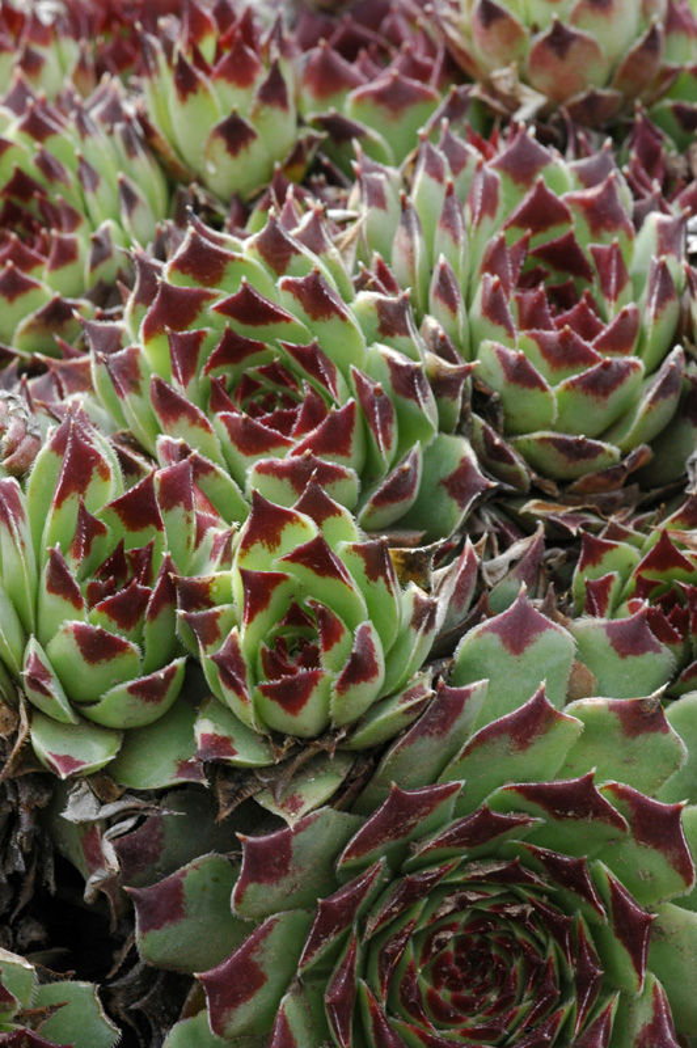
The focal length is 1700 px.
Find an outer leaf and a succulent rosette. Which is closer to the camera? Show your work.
Outer leaf: pixel (514, 751), depth ≈ 23.0 cm
Succulent rosette: pixel (291, 381), depth ≈ 25.9 cm
Depths: 23.0 < 25.9
Answer: outer leaf
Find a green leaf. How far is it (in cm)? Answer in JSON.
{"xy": [515, 659], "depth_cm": 24.0}
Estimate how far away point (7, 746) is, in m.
0.23
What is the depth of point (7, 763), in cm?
22.8
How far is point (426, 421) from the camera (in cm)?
25.6
